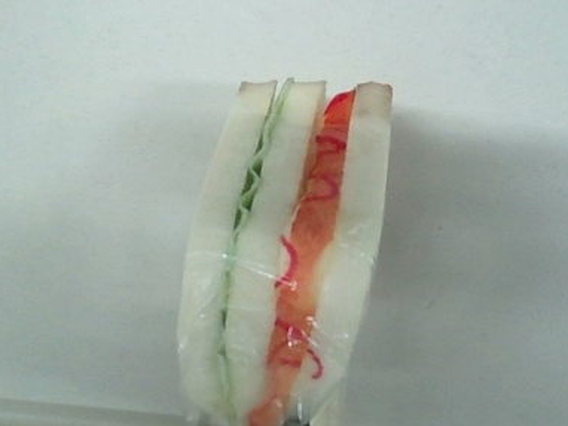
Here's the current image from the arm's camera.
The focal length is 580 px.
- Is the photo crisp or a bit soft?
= The photo is a bit soft and grainy.
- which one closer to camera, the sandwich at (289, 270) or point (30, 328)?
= sandwich at (289, 270)
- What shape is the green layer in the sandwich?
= It is a thin, wavy strip.
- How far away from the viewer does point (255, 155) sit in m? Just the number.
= 0.163
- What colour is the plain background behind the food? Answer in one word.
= Grey
